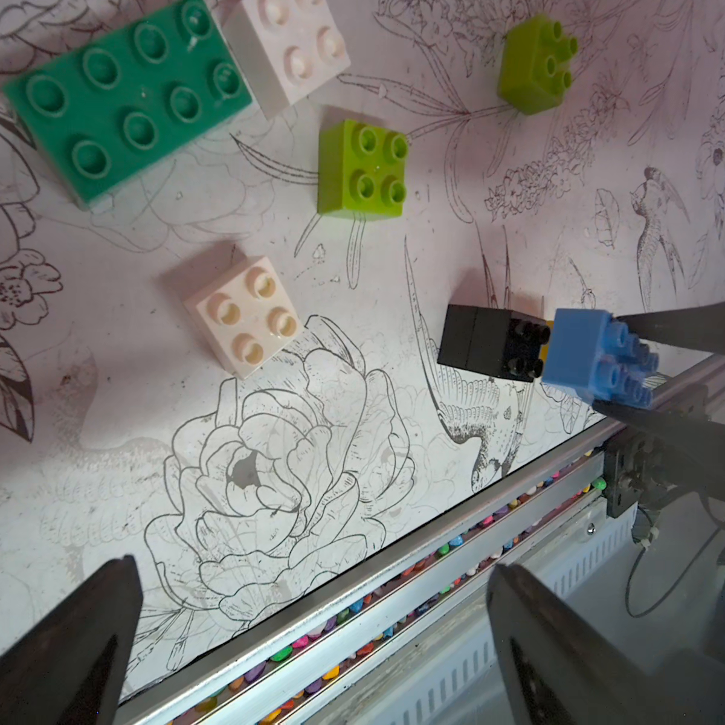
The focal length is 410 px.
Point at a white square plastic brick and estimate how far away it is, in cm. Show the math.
Pixel: (243, 317)
Opposite edges: (208, 342), (286, 290)
Size in the image = √((286 - 208)² + (342 - 290)²) = 94 px
Physical size ≈ 3.3 cm
Depth = focal length × physical size / size in the image = 410 × 3.3 / 94 = 14.4 cm
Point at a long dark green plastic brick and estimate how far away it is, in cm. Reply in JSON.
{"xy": [127, 107], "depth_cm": 11.8}
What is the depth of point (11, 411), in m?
0.131
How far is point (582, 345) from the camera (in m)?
0.170
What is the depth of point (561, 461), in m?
0.314
